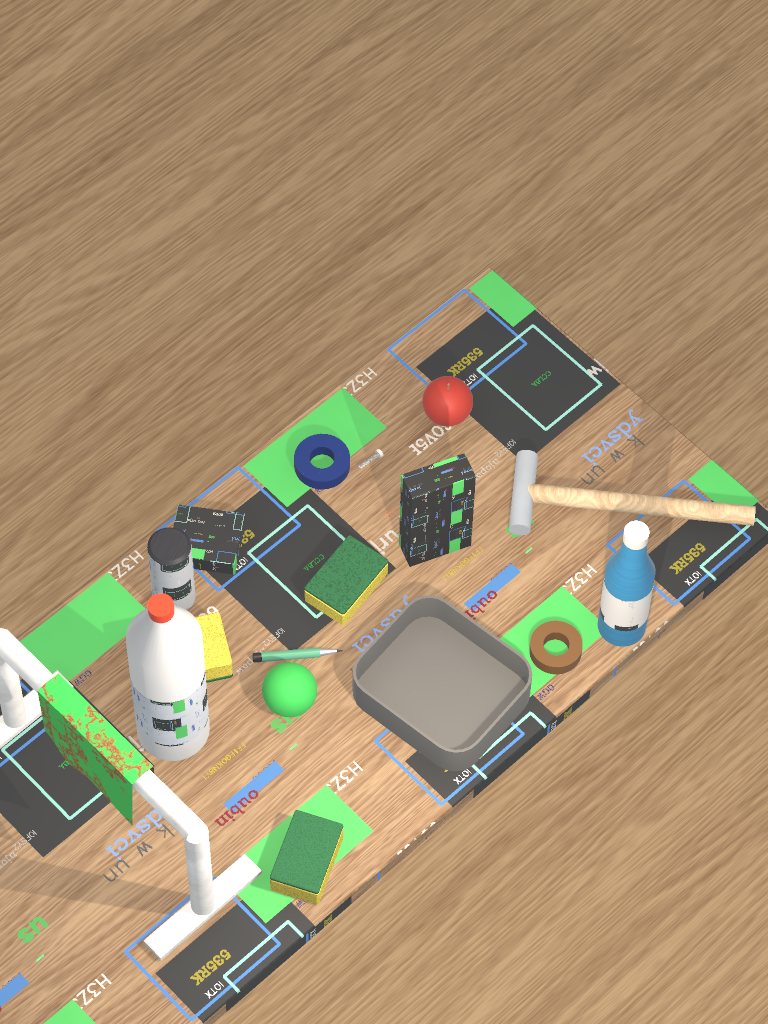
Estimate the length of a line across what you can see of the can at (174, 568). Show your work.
Physical size ≈ 5.1 cm
Endpoints: (150, 571), (192, 567)
Size in the image = sqrt((192 - 150)^2 + (571 - 567)^2) = 42 px
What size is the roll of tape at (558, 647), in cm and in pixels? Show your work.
Physical size ≈ 6.5 cm
Endpoints: (529, 647), (582, 647)
Size in the image = 582 - 529 = 53 px
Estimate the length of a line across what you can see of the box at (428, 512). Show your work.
Physical size ≈ 9.8 cm
Endpoints: (400, 522), (473, 497)
Size in the image = sqrt((473 - 400)^2 + (522 - 497)^2) = 77 px
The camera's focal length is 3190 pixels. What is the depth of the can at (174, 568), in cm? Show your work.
Distance = focal length * physical size / size in the image = 3190 * 5.1 / 42 = 387.4 cm
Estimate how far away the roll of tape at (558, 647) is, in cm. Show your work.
Distance = focal length * physical size / size in the image = 3190 * 6.5 / 53 = 391.2 cm
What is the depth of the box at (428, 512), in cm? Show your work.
Distance = focal length * physical size / size in the image = 3190 * 9.8 / 77 = 406.0 cm
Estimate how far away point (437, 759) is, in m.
3.82
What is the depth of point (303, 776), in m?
3.83
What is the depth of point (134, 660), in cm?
364.5
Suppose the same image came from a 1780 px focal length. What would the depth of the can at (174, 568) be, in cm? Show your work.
Distance = focal length * physical size / size in the image = 1780 * 5.1 / 42 = 216.1 cm
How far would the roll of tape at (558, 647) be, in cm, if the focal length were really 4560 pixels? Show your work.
Distance = focal length * physical size / size in the image = 4560 * 6.5 / 53 = 559.2 cm
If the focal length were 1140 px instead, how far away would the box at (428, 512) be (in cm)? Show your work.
Distance = focal length * physical size / size in the image = 1140 * 9.8 / 77 = 145.1 cm
